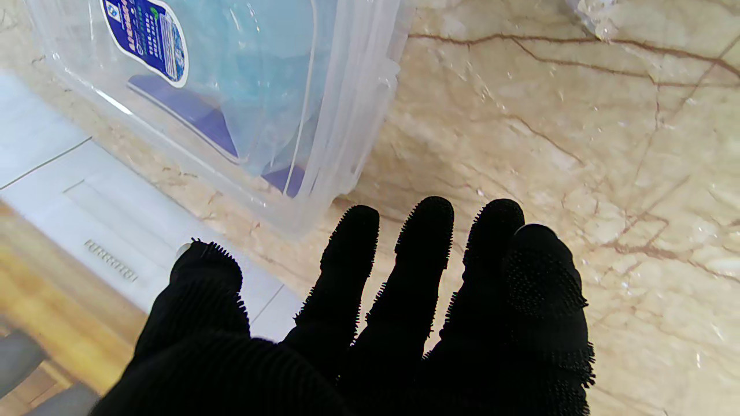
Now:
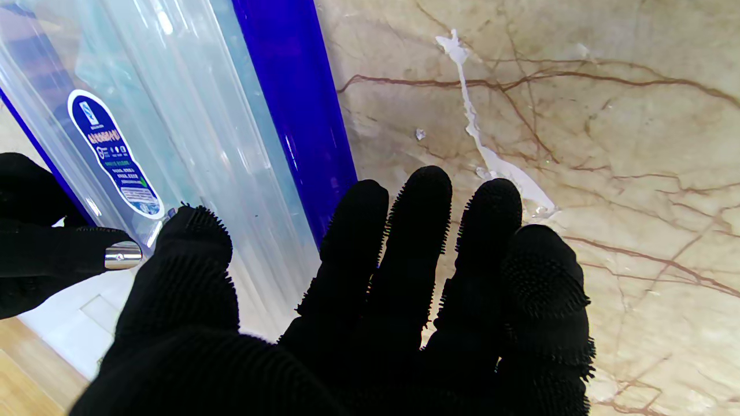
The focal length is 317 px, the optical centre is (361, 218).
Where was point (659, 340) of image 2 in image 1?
[686, 163]
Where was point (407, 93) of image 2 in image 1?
out of view
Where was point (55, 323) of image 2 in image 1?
[37, 204]
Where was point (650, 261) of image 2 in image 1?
[702, 64]
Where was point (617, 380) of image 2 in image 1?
[630, 219]
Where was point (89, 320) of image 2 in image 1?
[74, 204]
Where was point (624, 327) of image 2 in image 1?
[653, 152]
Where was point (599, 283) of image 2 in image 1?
[641, 100]
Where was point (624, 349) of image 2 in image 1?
[647, 180]
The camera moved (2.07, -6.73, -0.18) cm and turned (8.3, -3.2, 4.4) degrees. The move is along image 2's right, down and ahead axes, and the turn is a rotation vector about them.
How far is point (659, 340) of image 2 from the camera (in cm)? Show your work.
Same point in image 1: (686, 163)
Lens distortion: small
Corrected for the turn = (686, 163) rotated by (-8.3, 3.2, -4.4) degrees = (713, 181)
Shift in y = 181 − 340 = -159 px
Pixels from centre = 181 − 218 = -37 px
Depth = (focal length × move down − pixels from centre × move ahead) / shift = (317 × (-6.73) − (-37) × (-0.18)) / (-159) = (-2133.41 − 6.66) / (-159) = -2140.07 / (-159) = 13.5 cm
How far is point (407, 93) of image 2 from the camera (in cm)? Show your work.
Same point in image 1: out of view, so can't triangulate
Depth by eye ≈ 13.0 cm
